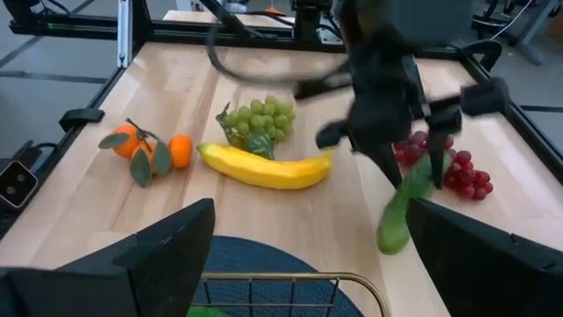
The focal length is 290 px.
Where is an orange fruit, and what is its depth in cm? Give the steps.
Location: (180, 142)
Edges: (180, 135), (180, 167)
Size in the image = 167 - 135 = 32 px
Physical size: about 4.3 cm
Depth = focal length * physical size / size in the image = 290 * 4.3 / 32 = 39.0 cm
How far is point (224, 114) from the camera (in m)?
0.381
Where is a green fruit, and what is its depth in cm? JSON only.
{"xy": [257, 106], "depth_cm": 40.3}
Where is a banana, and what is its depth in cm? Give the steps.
Location: (260, 172)
Edges: (206, 163), (328, 171)
Size in the image = sqrt((328 - 206)^2 + (171 - 163)^2) = 122 px
Physical size: about 16.5 cm
Depth = focal length * physical size / size in the image = 290 * 16.5 / 122 = 39.2 cm
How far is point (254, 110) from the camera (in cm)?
40.1
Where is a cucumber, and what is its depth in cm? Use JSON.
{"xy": [417, 187], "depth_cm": 30.4}
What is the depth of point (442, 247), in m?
0.086
